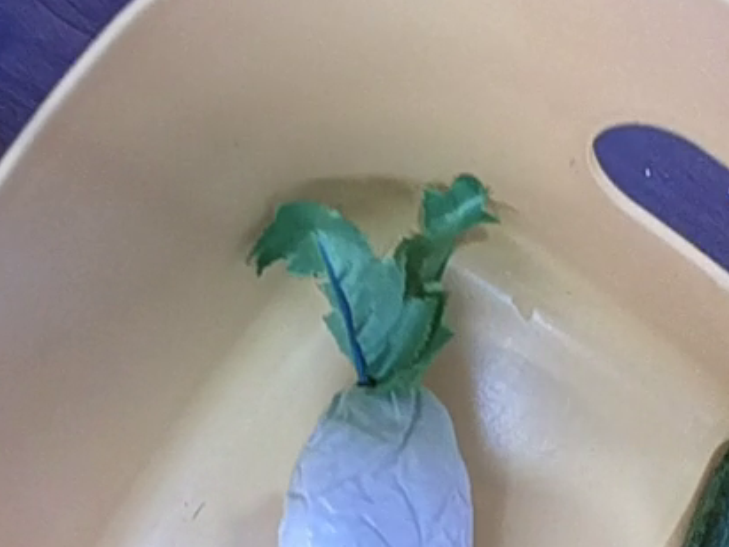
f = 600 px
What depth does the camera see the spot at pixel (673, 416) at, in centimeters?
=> 16.3 centimeters
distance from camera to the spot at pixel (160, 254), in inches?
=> 4.6 inches
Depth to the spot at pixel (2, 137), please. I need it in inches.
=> 8.3 inches
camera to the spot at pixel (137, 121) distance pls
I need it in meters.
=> 0.087 meters
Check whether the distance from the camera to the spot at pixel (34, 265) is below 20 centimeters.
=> Yes
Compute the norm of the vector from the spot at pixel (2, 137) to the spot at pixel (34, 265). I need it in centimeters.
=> 16.6 centimeters
